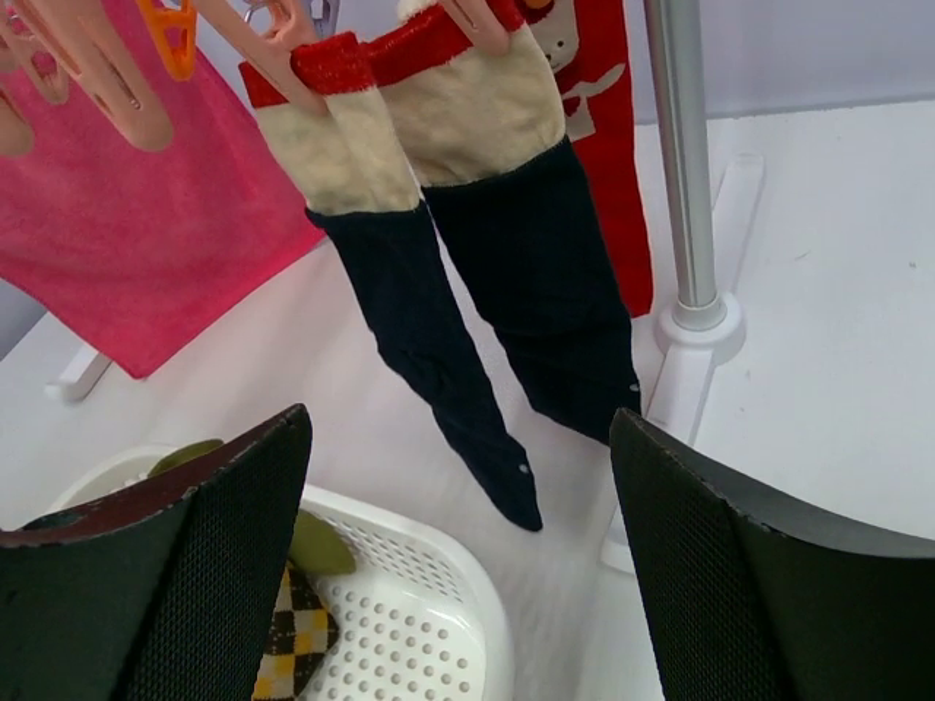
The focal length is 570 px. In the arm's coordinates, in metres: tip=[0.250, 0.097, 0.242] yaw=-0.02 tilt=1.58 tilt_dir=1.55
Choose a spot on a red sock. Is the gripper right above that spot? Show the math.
Red sock: pixel (614, 146)
Spot straight below the gripper: (601, 641)
Gap right in the picture ≈ 0.061 m
Gap up in the picture ≈ 0.187 m
Picture right, in the arm's axes = (cos(yaw), sin(yaw)) = (cos(-0.02), sin(-0.02)) = (1.000, -0.020)
Picture up, in the arm's axes = (-sin(yaw), cos(yaw)) = (0.020, 1.000)
Move = gap right × picture right + gap up × picture up = 0.061 × (1.000, -0.020) + 0.187 × (0.020, 1.000) = (0.065, 0.186) m
New position = tip + move = (0.250, 0.097) + (0.065, 0.186) = (0.315, 0.283) m
Length of the move = √(0.065² + 0.186²) = 0.197 m
Lined up (within 0.02 m)? 0.197 ≥ 0.02, so no
